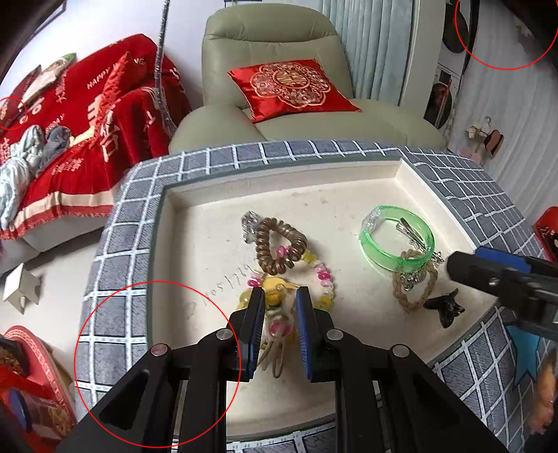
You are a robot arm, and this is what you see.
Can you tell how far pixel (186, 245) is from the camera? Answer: 181 mm.
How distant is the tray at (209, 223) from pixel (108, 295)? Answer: 122 mm.
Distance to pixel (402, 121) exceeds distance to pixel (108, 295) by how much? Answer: 507 mm.
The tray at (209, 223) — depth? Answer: 198 mm.
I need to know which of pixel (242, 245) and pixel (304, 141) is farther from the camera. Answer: Pixel (304, 141).
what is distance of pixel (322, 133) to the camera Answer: 552 mm.
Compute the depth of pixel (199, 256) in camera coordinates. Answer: 174 mm.
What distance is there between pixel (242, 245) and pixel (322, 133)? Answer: 500 mm.
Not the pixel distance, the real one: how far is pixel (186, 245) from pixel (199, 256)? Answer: 19 mm.
